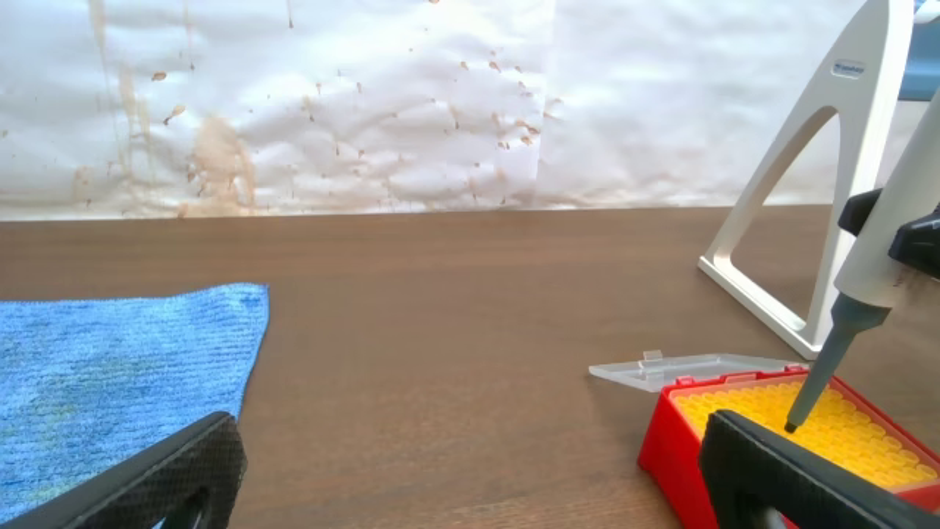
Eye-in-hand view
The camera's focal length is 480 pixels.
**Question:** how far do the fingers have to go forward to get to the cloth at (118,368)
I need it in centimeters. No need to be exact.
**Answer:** Roughly 18 cm

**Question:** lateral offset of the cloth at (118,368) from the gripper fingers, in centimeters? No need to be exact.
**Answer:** Left: 26 cm

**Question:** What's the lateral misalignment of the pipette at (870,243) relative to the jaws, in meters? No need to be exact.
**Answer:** Right: 0.17 m

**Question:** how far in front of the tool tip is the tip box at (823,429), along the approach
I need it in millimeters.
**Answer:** Roughly 137 mm

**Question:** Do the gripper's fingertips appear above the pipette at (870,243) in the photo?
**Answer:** No

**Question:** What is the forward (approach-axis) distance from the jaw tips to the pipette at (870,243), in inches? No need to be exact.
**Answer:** Roughly 5 in

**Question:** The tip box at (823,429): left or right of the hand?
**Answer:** Right

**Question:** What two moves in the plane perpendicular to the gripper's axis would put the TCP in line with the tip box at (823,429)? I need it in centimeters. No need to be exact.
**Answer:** Right: 19 cm; down: 12 cm

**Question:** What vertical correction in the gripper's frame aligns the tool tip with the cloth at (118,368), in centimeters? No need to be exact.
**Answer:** Down: 14 cm

